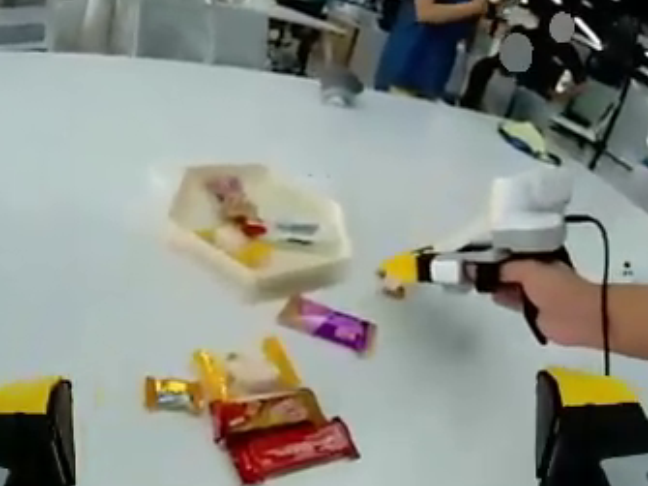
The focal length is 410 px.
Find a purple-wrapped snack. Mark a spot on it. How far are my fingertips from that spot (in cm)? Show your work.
Where the fingertips would meet: pixel (288, 347), depth: about 12.4 cm
Purple-wrapped snack: pixel (300, 314), depth: about 36.1 cm
Ahead = object depth - fingertip depth = 36.1 - 12.4 = 23.7 cm
Right of the fingertips: about 0.6 cm
Down from the fingertips: about 6.4 cm
Straight-line distance = sqrt(ahead^2 + right^2 + down^2) = sqrt(23.7^2 + 0.6^2 + 6.4^2) = 24.6 cm
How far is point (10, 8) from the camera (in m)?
1.378
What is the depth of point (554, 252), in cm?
30.7
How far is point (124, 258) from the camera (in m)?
0.368
